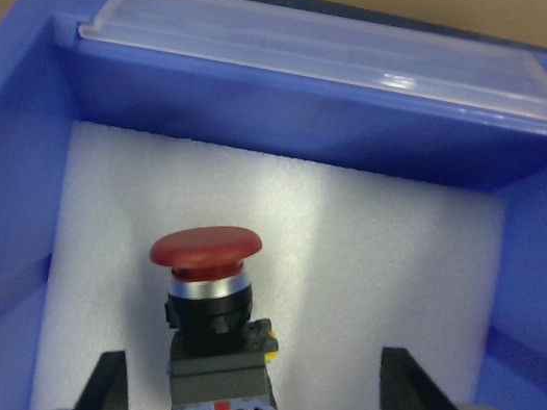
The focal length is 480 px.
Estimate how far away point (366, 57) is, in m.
0.158
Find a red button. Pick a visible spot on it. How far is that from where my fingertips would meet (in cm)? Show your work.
Where the fingertips would meet: pixel (251, 366), depth ~ 16.0 cm
Red button: pixel (201, 254), depth ~ 15.6 cm
Ahead = object depth - fingertip depth = 15.6 - 16.0 = -0.4 cm
Right of the fingertips ~ -1.7 cm
Down from the fingertips ~ -3.8 cm
Total distance = sqrt(ahead**2 + right**2 + down**2) = sqrt((-0.4)**2 + (-1.7)**2 + (-3.8)**2) = 4.2 cm
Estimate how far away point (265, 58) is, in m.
0.150
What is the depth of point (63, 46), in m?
0.146
